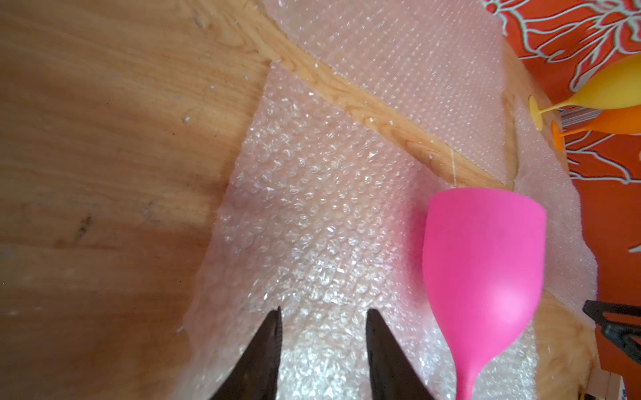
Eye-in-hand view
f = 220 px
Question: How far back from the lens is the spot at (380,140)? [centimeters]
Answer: 20 cm

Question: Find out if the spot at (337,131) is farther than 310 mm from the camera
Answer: no

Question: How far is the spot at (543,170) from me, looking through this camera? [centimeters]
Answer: 45 cm

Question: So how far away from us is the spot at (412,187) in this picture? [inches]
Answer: 8 in

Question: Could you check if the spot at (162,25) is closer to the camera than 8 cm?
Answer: no

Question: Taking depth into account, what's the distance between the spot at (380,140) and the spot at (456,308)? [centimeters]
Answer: 13 cm

